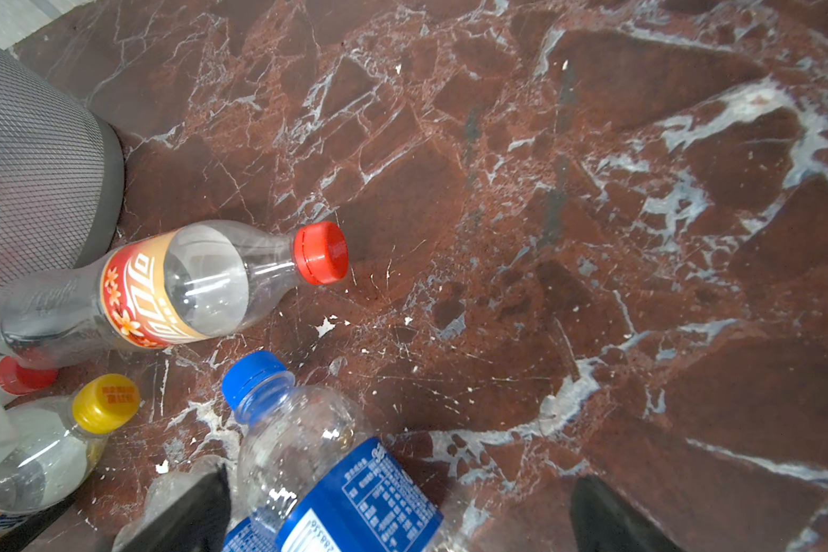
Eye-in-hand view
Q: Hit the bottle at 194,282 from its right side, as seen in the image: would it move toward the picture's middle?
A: no
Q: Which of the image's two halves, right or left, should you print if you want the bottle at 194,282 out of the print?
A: right
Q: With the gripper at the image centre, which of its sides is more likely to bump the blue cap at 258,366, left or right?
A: left
